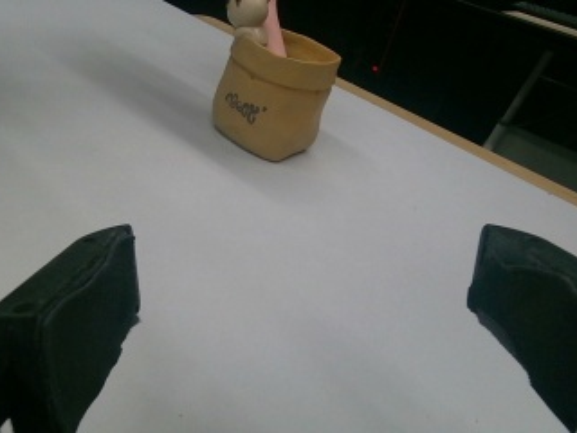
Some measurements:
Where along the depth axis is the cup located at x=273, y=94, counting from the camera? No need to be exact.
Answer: Approx. 27 centimetres
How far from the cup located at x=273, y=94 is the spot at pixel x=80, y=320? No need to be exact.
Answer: Approx. 23 centimetres
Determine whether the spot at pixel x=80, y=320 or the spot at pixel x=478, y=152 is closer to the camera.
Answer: The spot at pixel x=80, y=320
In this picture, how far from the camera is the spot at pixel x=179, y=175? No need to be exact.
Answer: Approx. 25 centimetres
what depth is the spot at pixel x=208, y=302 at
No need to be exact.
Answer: Approx. 18 centimetres
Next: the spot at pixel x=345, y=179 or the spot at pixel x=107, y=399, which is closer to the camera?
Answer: The spot at pixel x=107, y=399
